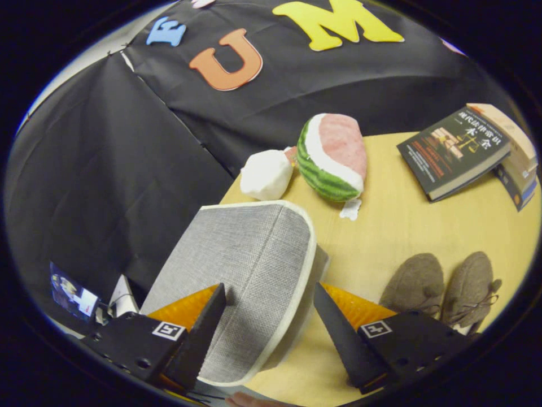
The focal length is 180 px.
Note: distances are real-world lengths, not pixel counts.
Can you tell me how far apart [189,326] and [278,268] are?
0.096 metres

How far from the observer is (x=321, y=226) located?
13.75 inches

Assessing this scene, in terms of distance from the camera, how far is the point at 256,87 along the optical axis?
1.872ft

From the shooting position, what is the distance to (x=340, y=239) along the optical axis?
307mm

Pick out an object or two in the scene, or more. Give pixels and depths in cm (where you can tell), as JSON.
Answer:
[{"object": "small lit screen", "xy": [72, 295]}, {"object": "watermelon-slice plush", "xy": [334, 157], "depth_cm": 30.8}, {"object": "grey fabric storage box", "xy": [248, 265], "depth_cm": 15.8}, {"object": "wooden table", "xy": [405, 225], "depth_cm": 24.7}, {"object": "white plush", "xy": [265, 173], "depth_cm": 43.7}]

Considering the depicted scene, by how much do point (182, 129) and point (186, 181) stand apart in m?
0.339

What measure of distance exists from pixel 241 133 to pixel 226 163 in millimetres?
269

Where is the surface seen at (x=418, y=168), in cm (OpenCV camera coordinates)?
(28.4, -7.9, 25.8)

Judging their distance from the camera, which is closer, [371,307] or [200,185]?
[371,307]

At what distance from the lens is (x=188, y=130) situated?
87.4cm

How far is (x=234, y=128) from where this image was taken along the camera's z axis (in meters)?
0.778

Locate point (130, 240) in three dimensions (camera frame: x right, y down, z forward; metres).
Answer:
(-0.788, 0.231, 0.771)

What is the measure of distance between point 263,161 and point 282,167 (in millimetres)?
52

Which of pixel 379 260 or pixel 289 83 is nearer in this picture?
pixel 379 260

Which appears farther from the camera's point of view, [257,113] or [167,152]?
[167,152]

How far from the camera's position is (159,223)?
0.871 meters

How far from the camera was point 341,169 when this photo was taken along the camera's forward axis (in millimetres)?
297

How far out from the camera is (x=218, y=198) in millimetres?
1060
